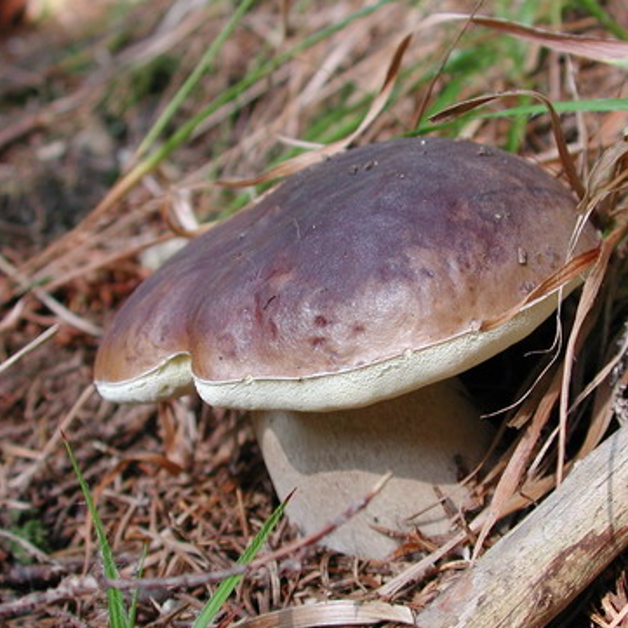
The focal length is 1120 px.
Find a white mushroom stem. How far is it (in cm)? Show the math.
Pixel: (371, 453)
Opposite edges: (273, 482), (487, 447)
Size in pixels = √((487 − 273)² + (482 − 447)²) = 217 px
Actual size ≈ 5.3 cm
Depth = focal length × actual size ÷ size in pixels = 1120 × 5.3 ÷ 217 = 27.4 cm
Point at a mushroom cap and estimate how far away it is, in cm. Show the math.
Pixel: (350, 284)
Opposite edges: (96, 367), (573, 207)
Size in pixels = √((573 − 96)² + (367 − 207)²) = 503 px
Actual size ≈ 10.5 cm
Depth = focal length × actual size ÷ size in pixels = 1120 × 10.5 ÷ 503 = 23.4 cm
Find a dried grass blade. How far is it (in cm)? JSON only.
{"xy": [310, 621], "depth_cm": 25.1}
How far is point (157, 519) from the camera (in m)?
0.313
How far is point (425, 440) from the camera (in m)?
0.271
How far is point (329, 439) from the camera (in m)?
0.274
